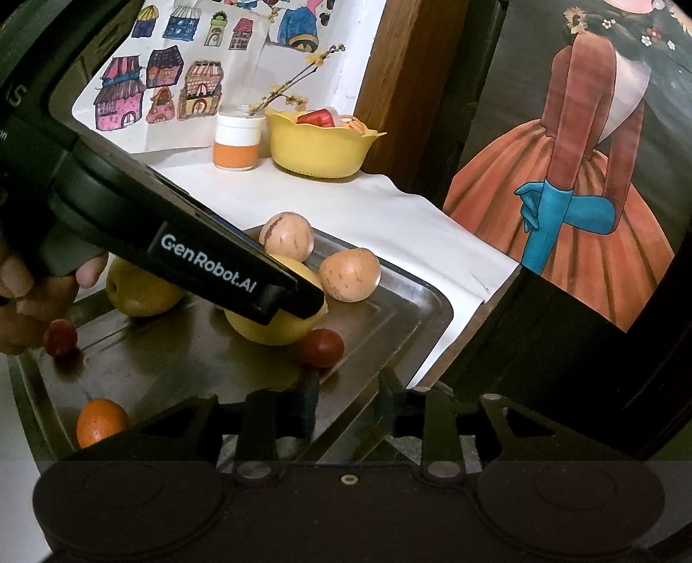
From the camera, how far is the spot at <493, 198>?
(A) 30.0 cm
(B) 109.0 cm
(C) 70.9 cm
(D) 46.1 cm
C

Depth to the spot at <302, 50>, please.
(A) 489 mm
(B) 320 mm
A

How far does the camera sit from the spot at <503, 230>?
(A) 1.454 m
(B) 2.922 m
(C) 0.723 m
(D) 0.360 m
C

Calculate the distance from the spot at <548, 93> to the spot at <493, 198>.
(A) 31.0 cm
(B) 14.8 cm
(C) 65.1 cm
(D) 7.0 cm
A

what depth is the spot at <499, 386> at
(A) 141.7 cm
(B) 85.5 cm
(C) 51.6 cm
B

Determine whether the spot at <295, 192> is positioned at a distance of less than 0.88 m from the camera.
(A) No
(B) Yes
B

